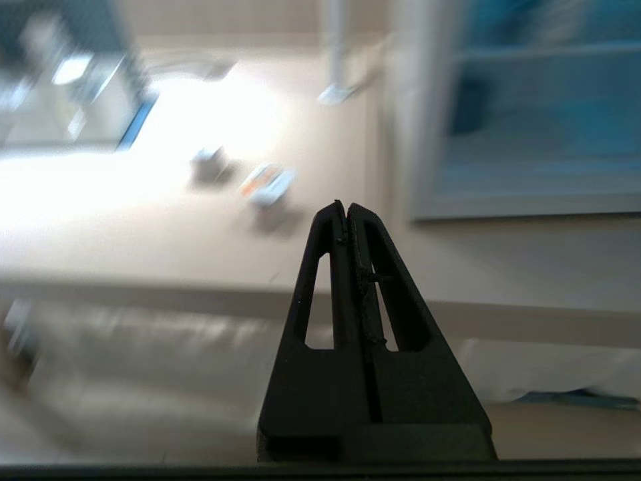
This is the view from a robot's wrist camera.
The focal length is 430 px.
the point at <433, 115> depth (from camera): 48.1 cm
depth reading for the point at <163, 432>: 106.9 cm
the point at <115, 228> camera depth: 64.6 cm
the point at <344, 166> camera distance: 71.6 cm
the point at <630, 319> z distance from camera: 52.2 cm
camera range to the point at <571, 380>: 84.7 cm
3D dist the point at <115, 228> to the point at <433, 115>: 48.0 cm
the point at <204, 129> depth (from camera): 82.3 cm
